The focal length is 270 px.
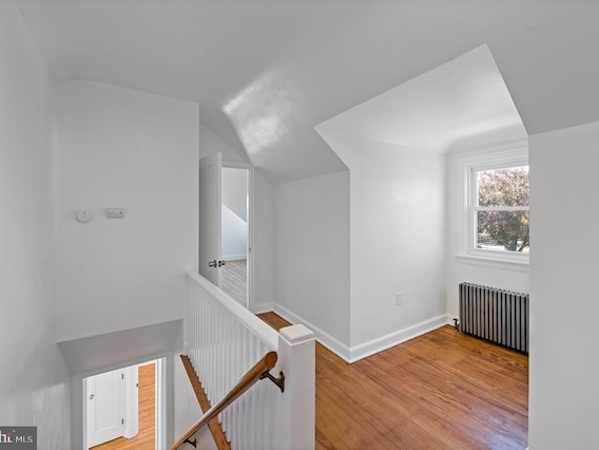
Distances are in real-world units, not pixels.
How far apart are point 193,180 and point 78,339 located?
1.68m

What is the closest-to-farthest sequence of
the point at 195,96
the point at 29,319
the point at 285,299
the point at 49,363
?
the point at 29,319 < the point at 49,363 < the point at 195,96 < the point at 285,299

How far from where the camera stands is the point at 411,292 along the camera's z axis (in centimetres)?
323

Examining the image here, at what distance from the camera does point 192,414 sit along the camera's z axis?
2363mm

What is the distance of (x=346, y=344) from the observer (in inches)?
110

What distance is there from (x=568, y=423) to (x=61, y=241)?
3502mm

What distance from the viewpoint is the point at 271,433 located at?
116 centimetres

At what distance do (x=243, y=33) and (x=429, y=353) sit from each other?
330 cm

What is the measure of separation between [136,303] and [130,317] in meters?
0.13

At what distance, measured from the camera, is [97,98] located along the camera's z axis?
2.30 m

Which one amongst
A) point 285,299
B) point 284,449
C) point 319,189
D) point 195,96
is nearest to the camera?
point 284,449

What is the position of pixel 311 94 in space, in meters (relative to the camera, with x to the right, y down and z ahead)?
(0.09, -1.01, 2.11)

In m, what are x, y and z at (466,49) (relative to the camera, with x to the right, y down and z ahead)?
(0.85, -0.89, 1.37)

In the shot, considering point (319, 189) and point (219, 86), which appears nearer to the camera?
point (219, 86)

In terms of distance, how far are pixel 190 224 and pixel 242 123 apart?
1243 millimetres

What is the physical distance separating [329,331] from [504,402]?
159 centimetres

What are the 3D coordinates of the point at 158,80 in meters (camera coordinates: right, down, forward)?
(-1.18, -1.21, 2.29)

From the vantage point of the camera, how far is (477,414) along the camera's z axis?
6.59 feet

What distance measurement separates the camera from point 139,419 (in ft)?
15.1

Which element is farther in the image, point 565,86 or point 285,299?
point 285,299

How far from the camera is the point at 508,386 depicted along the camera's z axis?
233cm

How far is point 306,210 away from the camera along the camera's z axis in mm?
3437

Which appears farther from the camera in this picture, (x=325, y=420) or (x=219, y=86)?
(x=219, y=86)
